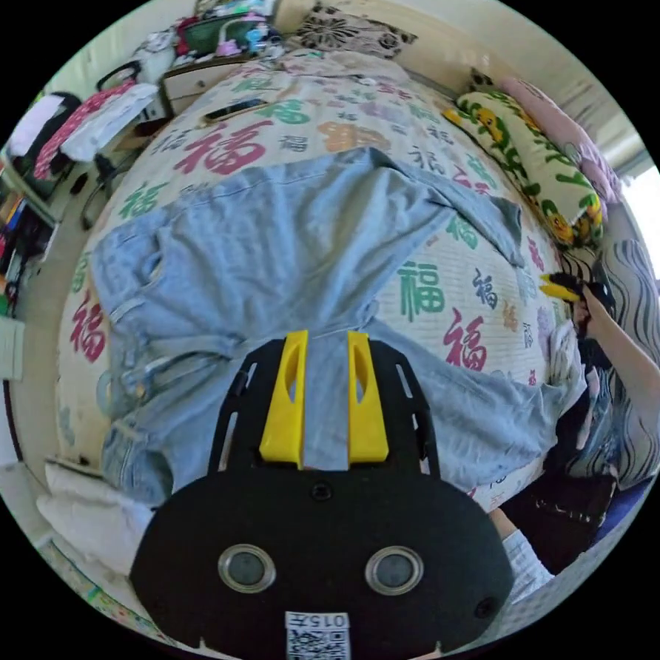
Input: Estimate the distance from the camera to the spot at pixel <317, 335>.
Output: 30.5cm
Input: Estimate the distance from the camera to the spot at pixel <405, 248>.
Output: 36.2cm
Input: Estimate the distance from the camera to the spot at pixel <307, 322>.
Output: 30.4cm
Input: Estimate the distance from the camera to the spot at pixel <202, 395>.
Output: 25.5cm
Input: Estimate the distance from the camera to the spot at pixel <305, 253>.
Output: 32.2cm
